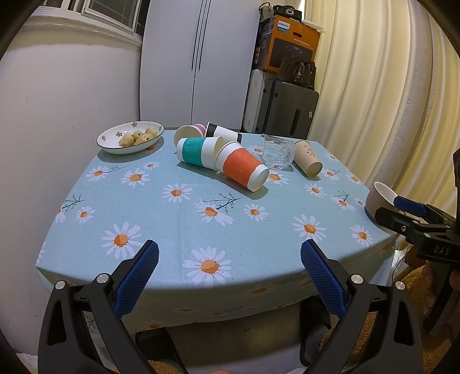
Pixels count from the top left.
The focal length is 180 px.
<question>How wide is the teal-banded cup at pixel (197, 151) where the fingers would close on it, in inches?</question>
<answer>Around 2.3 in, I'd say.</answer>
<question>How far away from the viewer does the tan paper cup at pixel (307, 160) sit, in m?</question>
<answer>Close to 0.410 m.</answer>
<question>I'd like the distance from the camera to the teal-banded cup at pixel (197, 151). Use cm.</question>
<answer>Estimated at 35.0 cm.</answer>
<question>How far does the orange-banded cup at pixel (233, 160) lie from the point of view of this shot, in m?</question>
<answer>It's 0.329 m away.</answer>
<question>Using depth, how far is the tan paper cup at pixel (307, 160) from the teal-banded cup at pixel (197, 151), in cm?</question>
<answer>Just about 26.6 cm.</answer>
